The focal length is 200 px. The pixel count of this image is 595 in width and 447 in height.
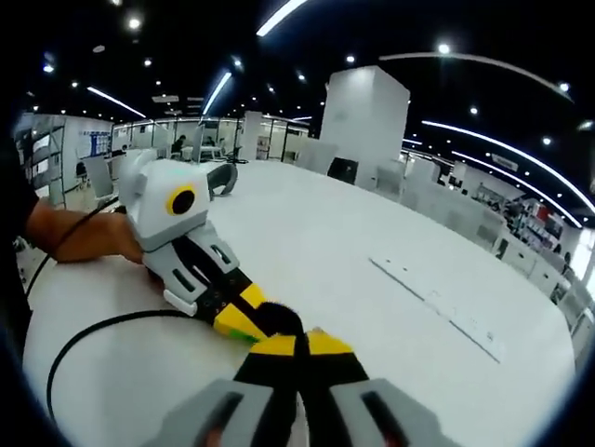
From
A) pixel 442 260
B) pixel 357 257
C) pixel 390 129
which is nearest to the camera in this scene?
pixel 357 257

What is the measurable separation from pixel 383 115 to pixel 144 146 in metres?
6.852

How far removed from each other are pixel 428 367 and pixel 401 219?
57.9 cm

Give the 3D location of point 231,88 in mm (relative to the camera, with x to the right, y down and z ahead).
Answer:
(-1805, -3910, 3810)

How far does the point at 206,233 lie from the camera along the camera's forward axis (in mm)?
185

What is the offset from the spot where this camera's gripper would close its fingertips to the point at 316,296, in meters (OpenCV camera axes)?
(0.009, 0.017, 0.101)

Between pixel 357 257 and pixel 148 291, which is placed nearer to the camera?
pixel 148 291

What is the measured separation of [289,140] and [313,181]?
229.14 inches

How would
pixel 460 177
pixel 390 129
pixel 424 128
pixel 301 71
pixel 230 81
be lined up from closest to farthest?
1. pixel 390 129
2. pixel 301 71
3. pixel 230 81
4. pixel 424 128
5. pixel 460 177

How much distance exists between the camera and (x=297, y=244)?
1.123 feet

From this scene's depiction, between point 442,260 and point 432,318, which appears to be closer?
point 432,318

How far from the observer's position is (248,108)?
210.92 inches

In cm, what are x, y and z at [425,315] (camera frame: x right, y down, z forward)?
(17.1, 10.6, 21.1)

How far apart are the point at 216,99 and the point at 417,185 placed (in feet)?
20.062

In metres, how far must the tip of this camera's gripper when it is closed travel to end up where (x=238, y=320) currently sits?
0.064

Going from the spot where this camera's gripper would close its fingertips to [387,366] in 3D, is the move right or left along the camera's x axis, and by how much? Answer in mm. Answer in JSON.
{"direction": "right", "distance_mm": 72}

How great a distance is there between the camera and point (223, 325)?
0.446ft

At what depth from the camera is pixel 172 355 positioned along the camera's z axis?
0.120m

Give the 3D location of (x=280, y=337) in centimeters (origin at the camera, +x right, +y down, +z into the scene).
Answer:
(-1.1, 5.5, 9.6)

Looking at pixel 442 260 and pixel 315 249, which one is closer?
pixel 315 249

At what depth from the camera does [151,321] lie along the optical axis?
14.2 cm

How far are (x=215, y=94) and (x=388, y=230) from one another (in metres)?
5.704

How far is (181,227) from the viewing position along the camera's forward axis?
156mm

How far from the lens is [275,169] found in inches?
48.29

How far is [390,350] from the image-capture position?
0.161m

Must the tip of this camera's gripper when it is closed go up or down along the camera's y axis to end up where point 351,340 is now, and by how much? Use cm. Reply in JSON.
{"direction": "down", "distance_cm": 4.9}

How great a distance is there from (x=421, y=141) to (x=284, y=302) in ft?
22.558
